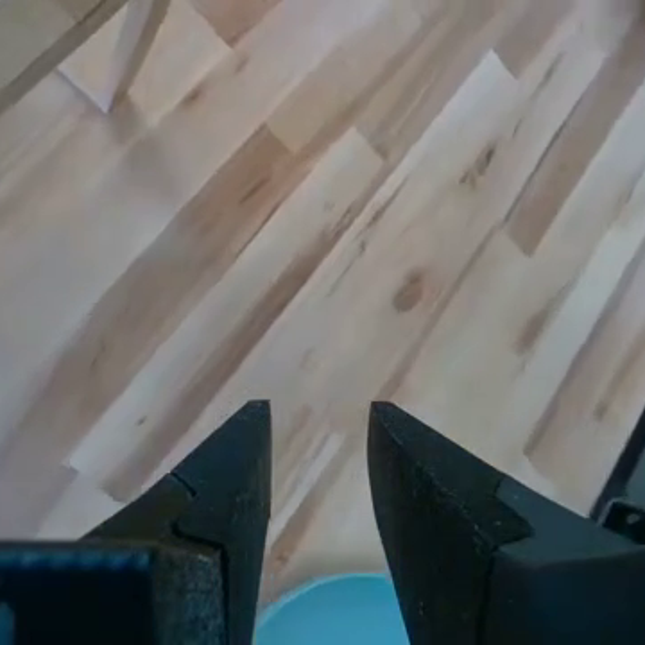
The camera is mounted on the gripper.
To land the fingertips on the pale teal plate at (339, 610), translate the gripper 0.03 m right, 0.24 m down and 0.19 m forward.
